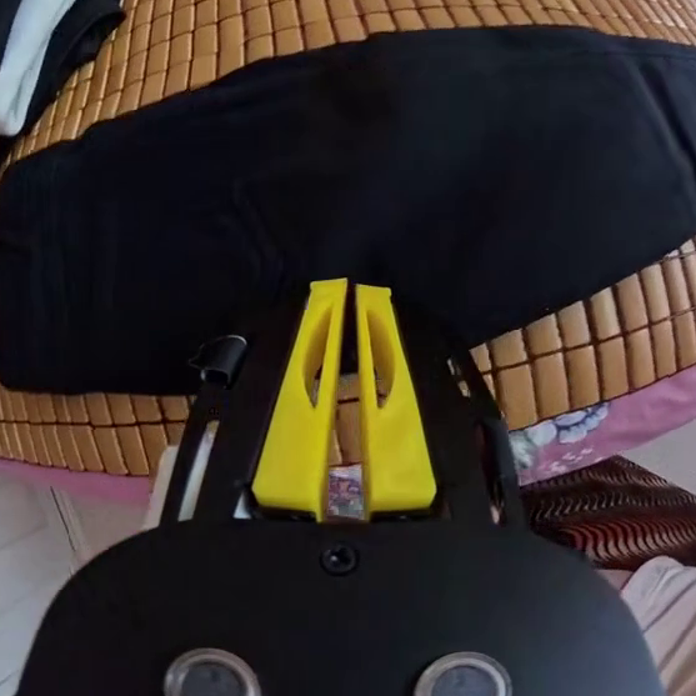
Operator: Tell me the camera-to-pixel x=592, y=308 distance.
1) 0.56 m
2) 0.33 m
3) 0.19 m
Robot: 3)
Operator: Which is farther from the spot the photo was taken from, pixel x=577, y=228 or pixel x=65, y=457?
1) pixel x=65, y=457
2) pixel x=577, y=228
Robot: 1)
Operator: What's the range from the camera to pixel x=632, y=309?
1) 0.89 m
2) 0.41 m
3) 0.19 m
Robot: 3)
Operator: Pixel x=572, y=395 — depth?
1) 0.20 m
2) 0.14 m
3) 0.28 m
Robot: 1)
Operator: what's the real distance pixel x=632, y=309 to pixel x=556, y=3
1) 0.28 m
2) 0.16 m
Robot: 1)
